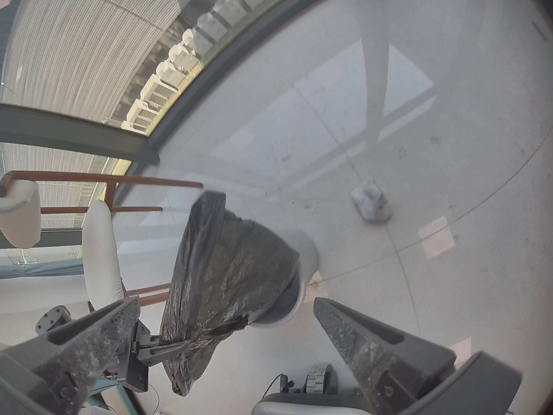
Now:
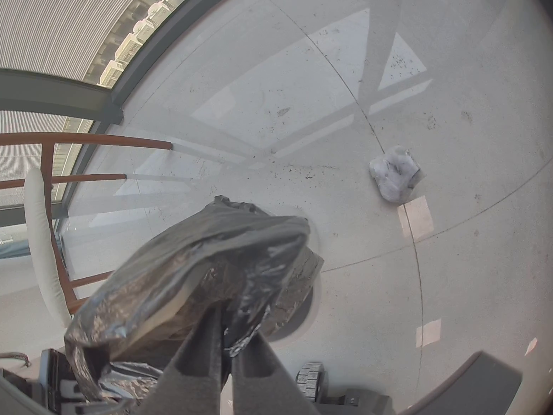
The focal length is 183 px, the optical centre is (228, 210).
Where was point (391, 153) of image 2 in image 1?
[363, 184]
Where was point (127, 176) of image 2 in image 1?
[163, 209]
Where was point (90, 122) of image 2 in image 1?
[128, 162]
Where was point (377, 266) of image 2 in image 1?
[367, 273]
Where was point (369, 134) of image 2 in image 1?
[351, 170]
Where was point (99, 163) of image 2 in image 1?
[136, 197]
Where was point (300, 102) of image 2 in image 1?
[298, 150]
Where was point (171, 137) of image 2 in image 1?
[201, 178]
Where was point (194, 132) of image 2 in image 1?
[220, 175]
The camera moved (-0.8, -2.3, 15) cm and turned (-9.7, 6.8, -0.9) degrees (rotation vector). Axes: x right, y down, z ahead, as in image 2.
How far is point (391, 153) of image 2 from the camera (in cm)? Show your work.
In image 1: (363, 184)
Lens distortion: too large to triangulate
Depth by eye ~ 26.1 cm
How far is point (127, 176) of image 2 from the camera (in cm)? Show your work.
In image 1: (163, 209)
Lens distortion: too large to triangulate
Depth by eye ~ 78.3 cm
